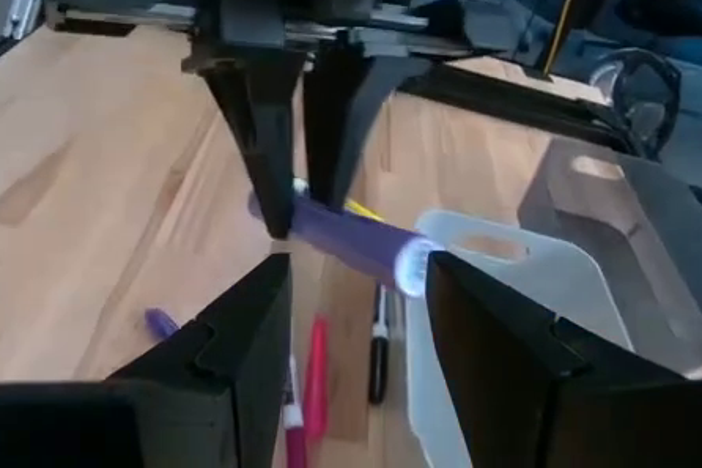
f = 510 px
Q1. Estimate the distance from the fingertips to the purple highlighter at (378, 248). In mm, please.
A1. The straight-line distance between the gripper tips and the purple highlighter at (378, 248) is 38mm.

